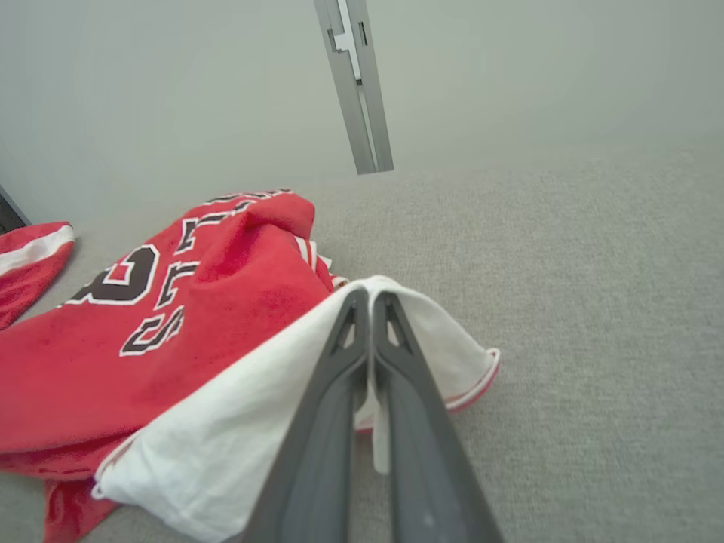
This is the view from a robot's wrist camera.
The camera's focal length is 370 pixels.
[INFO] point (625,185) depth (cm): 29.5
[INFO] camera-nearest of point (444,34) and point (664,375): point (664,375)
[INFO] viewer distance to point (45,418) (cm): 18.5
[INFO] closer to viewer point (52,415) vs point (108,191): point (52,415)
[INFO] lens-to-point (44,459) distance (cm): 17.9
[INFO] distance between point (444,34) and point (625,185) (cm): 42.9
